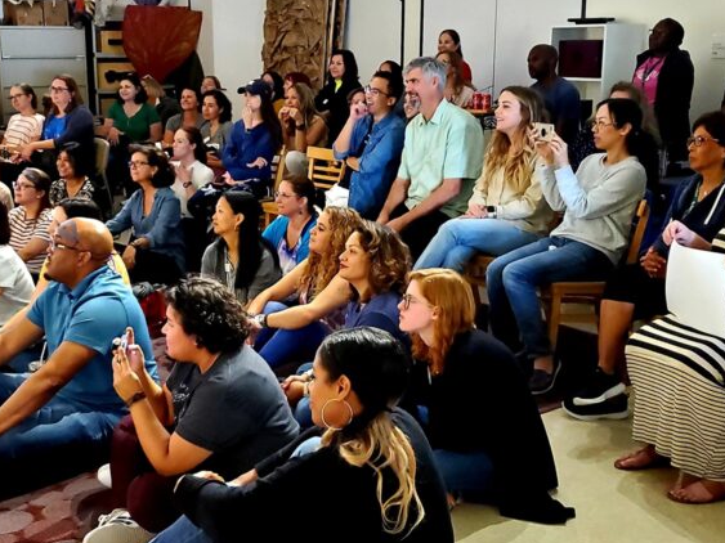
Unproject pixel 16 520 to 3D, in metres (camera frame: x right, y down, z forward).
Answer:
(-1.17, 0.84, 3.44)

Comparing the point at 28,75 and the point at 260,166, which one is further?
the point at 28,75

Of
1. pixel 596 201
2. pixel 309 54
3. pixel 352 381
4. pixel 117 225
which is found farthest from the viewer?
pixel 309 54

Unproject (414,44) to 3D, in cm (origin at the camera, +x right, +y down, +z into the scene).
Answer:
(46, -205, 925)

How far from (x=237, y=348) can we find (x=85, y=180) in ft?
13.3

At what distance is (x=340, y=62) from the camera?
8195mm

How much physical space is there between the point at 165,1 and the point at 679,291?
32.5ft

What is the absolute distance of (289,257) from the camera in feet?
16.4

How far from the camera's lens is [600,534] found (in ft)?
11.0

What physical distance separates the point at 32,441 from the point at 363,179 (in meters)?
2.89

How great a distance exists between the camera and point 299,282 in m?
4.55

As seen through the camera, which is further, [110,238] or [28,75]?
[28,75]

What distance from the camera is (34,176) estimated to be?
5.63m

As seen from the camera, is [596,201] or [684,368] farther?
[596,201]

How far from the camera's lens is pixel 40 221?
5.79 m

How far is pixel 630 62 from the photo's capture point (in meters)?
7.29

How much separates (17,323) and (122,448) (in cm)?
96

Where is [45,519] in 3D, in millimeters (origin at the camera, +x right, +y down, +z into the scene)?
(-1076, 841, 3447)

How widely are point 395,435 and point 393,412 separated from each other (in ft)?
0.34

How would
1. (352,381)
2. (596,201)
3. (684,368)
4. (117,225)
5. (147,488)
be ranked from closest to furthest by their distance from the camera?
(352,381)
(147,488)
(684,368)
(596,201)
(117,225)

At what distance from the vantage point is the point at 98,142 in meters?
8.00

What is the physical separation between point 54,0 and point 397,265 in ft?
30.6

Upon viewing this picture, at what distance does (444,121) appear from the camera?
17.8 feet
